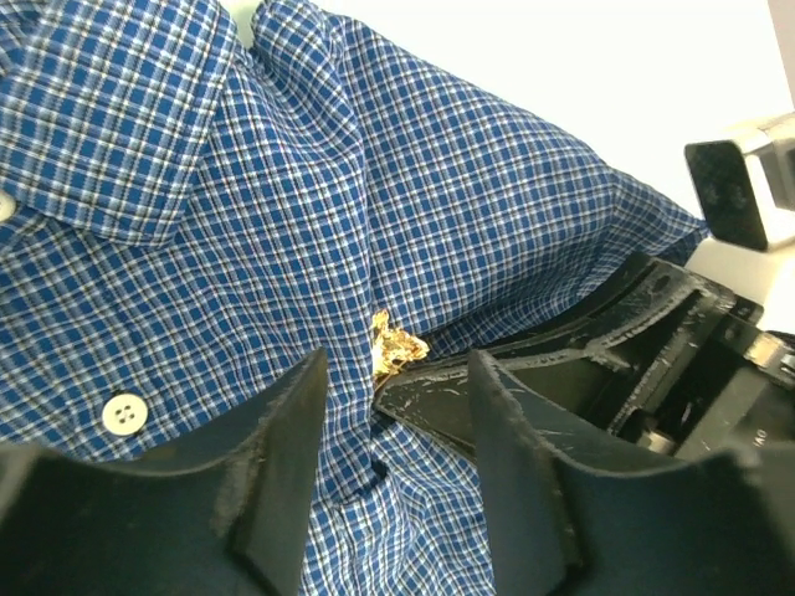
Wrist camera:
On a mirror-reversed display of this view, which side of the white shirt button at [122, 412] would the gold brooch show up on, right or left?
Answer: Left
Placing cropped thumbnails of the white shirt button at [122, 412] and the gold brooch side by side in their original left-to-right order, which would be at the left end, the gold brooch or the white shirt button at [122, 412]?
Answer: The white shirt button
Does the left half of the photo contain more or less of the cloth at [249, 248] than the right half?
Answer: More
